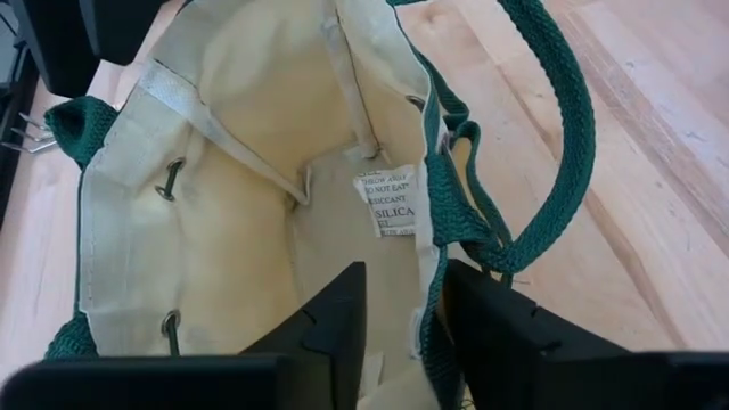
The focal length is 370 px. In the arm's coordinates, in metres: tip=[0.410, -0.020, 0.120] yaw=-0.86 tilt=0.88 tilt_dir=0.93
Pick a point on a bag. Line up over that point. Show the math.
Bag: pixel (271, 164)
Where the gripper would land: (442, 339)
Error right in the picture: about -0.094 m
Error up in the picture: about 0.104 m
Picture right, in the arm's axes = (cos(yaw), sin(yaw)) = (cos(-0.86), sin(-0.86)) = (0.652, -0.758)
Picture up, in the arm's axes = (-sin(yaw), cos(yaw)) = (0.758, 0.652)
Move = error right * picture right + error up * picture up = -0.094 * (0.652, -0.758) + 0.104 * (0.758, 0.652) = (0.018, 0.139) m
Target = tip + move = (0.410, -0.020) + (0.018, 0.139) = (0.428, 0.119) m
Length of the move = sqrt(0.018^2 + 0.139^2) = 0.140 m
Lined up to begin with (within 0.02 m)? 0.140 >= 0.02, so no
